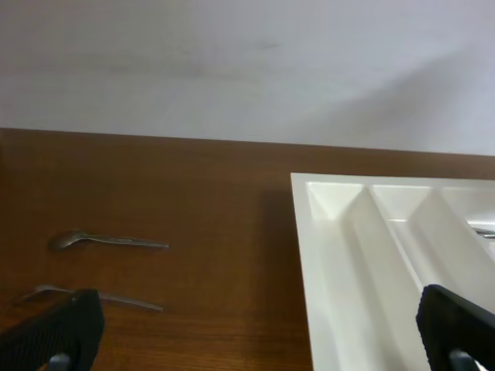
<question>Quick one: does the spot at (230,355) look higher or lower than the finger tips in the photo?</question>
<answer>lower</answer>
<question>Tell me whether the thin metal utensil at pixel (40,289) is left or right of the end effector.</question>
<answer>left</answer>
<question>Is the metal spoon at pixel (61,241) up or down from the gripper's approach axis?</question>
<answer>down</answer>
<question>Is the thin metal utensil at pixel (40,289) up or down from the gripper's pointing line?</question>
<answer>down</answer>
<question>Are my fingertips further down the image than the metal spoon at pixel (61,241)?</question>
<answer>yes</answer>
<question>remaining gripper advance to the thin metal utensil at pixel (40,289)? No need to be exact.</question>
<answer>164 millimetres</answer>
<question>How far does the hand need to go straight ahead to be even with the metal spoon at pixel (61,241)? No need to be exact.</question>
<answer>231 millimetres</answer>
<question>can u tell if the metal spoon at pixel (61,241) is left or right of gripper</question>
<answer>left</answer>
